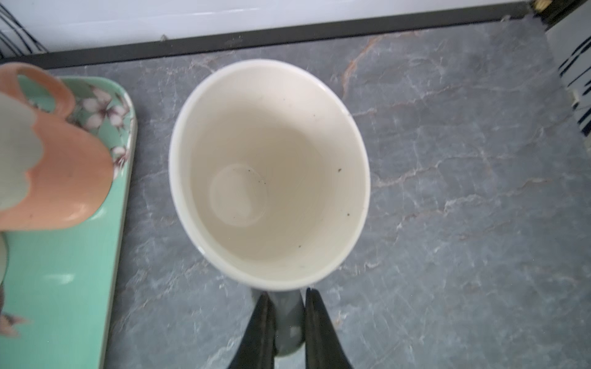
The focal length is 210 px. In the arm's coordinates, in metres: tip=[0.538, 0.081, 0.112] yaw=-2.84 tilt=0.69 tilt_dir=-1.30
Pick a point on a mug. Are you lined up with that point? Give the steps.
Mug: at (56, 162)
Going straight down, the gripper lands at: (287, 268)
Gap right in the image: about -0.167 m
Gap up in the image: about 0.074 m
Image right, in the arm's axes = (cos(yaw), sin(yaw)) = (cos(-2.84), sin(-2.84)) = (-0.955, -0.297)
Image up, in the arm's axes = (-sin(yaw), cos(yaw)) = (0.297, -0.955)
Move = gap right * image right + gap up * image up = -0.167 * (-0.955, -0.297) + 0.074 * (0.297, -0.955) = (0.181, -0.021) m
Target = tip + move = (0.538, 0.081) + (0.181, -0.021) = (0.719, 0.060) m
Distance to move = sqrt(0.181^2 + (-0.021)^2) = 0.182 m
Lined up (within 0.02 m)? 0.182 >= 0.02, so no
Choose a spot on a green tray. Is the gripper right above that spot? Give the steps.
Green tray: at (62, 263)
Going straight down, the gripper lands at: (287, 268)
Gap right in the image: about -0.202 m
Gap up in the image: about 0.003 m
Image right, in the arm's axes = (cos(yaw), sin(yaw)) = (cos(-2.84), sin(-2.84)) = (-0.955, -0.297)
Image up, in the arm's axes = (-sin(yaw), cos(yaw)) = (0.297, -0.955)
Move = gap right * image right + gap up * image up = -0.202 * (-0.955, -0.297) + 0.003 * (0.297, -0.955) = (0.194, 0.057) m
Target = tip + move = (0.538, 0.081) + (0.194, 0.057) = (0.732, 0.138) m
Distance to move = sqrt(0.194^2 + 0.057^2) = 0.202 m
Lined up (within 0.02 m)? 0.202 >= 0.02, so no
